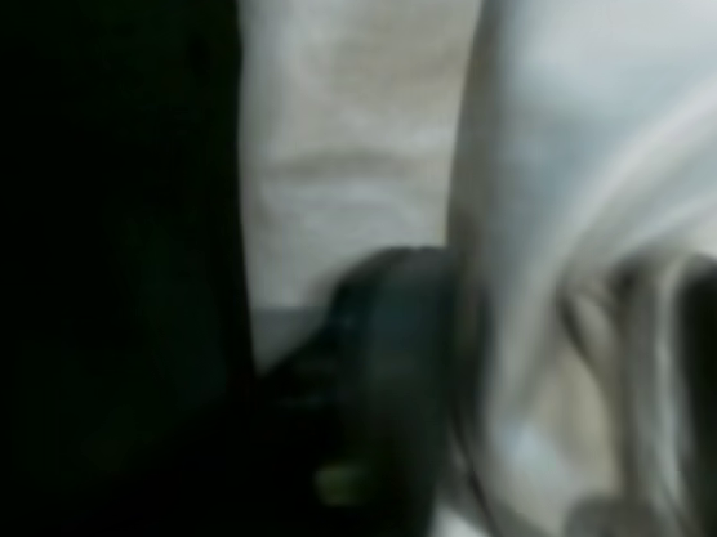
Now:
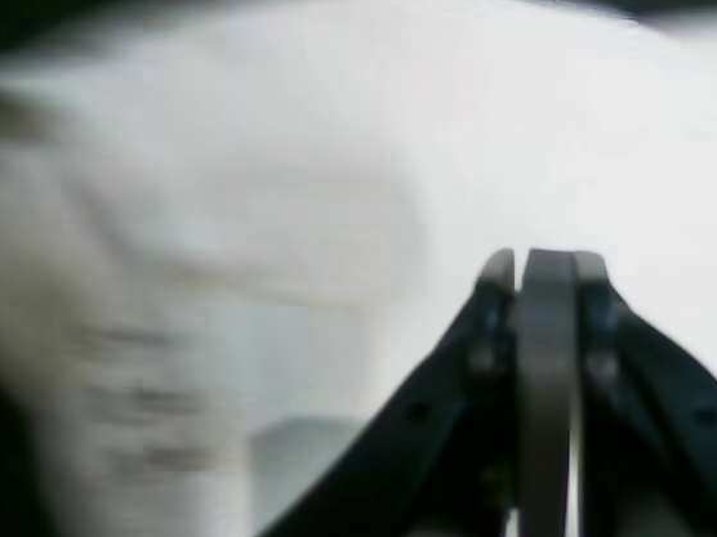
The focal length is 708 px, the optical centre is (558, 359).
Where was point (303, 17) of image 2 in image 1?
out of view
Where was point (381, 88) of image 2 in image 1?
out of view
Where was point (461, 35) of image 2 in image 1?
out of view
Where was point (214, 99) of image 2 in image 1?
out of view
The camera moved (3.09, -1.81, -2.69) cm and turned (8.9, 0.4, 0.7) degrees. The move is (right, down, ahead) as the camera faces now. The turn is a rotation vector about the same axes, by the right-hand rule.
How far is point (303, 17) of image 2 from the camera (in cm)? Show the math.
Match in image 1: out of view, so can't triangulate
Depth by eye ≈ 18.6 cm
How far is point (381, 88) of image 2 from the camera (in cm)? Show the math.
Match in image 1: out of view, so can't triangulate
Depth by eye ≈ 19.2 cm
